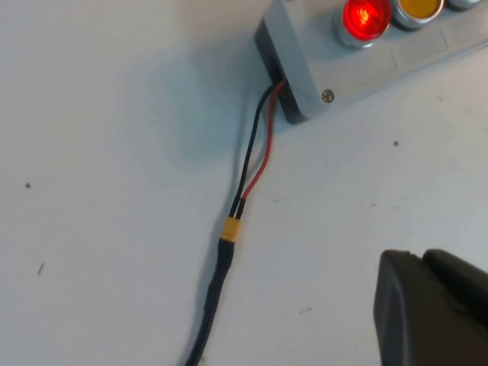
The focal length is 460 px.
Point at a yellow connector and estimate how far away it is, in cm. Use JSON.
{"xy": [230, 229], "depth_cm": 31.1}
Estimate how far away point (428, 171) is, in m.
0.33
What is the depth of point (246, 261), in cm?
31.2
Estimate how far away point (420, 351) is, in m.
0.07
